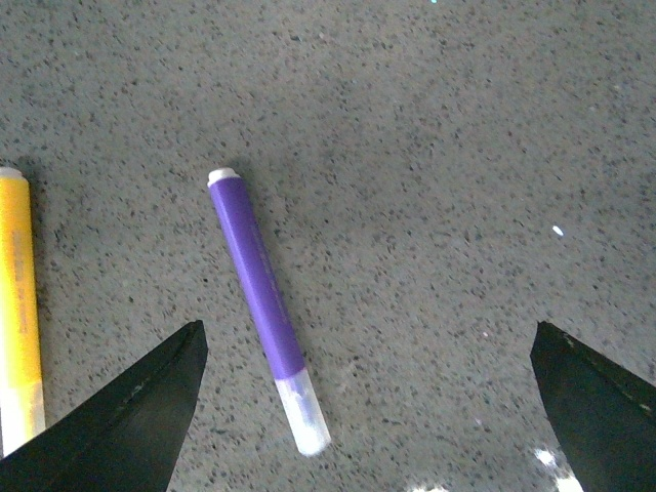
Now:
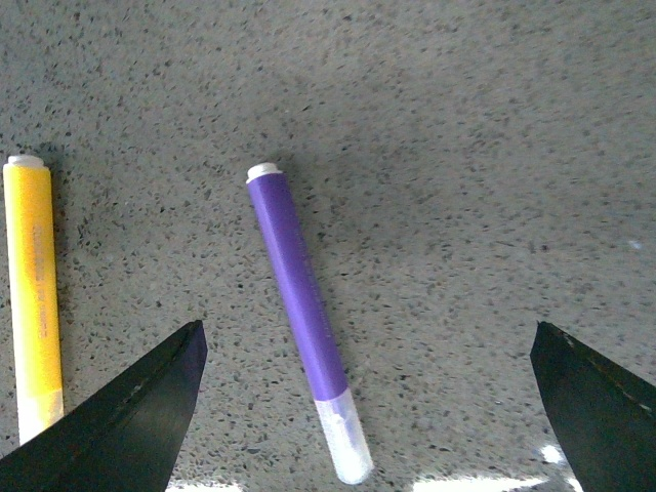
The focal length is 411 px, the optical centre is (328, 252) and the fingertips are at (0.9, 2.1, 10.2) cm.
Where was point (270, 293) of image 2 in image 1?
[232, 286]
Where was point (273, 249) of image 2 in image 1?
[232, 246]
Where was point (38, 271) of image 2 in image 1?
[17, 271]
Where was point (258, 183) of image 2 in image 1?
[218, 187]
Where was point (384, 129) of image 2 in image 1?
[331, 135]
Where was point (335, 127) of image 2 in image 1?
[287, 135]
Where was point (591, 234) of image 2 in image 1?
[519, 222]
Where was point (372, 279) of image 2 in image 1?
[325, 269]
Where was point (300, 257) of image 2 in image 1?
[257, 252]
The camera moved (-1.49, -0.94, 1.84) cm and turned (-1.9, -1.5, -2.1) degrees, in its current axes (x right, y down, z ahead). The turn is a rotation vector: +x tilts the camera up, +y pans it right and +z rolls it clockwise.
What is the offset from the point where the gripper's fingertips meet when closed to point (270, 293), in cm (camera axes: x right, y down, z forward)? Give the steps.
Same point in image 1: (232, 286)
Lens distortion: small
With the camera's turn undone = (232, 286) rotated by (1.9, 1.5, 2.1) degrees = (243, 269)
Shift in x = 243 - 270 = -27 px
Pixels from centre = 243 - 328 = -85 px
Depth = (focal length * move right - pixels from centre * move ahead) / shift = (411 * (-1.49) - (-85) * 1.84) / (-27) = (-612.39 - (-156.4)) / (-27) = -455.99 / (-27) = 16.9 cm
Right of the camera = (x - centre x) * depth / focal length = (270 - 328) * 16.9 / 411 = -2.4 cm
Down from the camera = (y - centre y) * depth / focal length = (293 - 252) * 16.9 / 411 = 1.7 cm
Offset = (right, down, depth) - fingertips = (-2.4, 1.7, 16.9) - (0.9, 2.1, 10.2) = (-3.3, -0.4, 6.7) cm
Would the fingertips close on that exact spot? no
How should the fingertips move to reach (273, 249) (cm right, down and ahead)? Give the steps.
Same point in image 1: (232, 246)
Lens distortion: small
With the camera's turn undone = (232, 246) rotated by (1.9, 1.5, 2.1) degrees = (244, 229)
Shift in x = 244 - 273 = -29 px
Pixels from centre = 244 - 328 = -84 px
Depth = (focal length * move right - pixels from centre * move ahead) / shift = (411 * (-1.49) - (-84) * 1.84) / (-29) = (-612.39 - (-154.56)) / (-29) = -457.83 / (-29) = 15.8 cm
Right of the camera = (x - centre x) * depth / focal length = (273 - 328) * 15.8 / 411 = -2.1 cm
Down from the camera = (y - centre y) * depth / focal length = (249 - 252) * 15.8 / 411 = -0.1 cm
Offset = (right, down, depth) - fingertips = (-2.1, -0.1, 15.8) - (0.9, 2.1, 10.2) = (-3.0, -2.2, 5.6) cm
Would the fingertips close on that exact spot? no
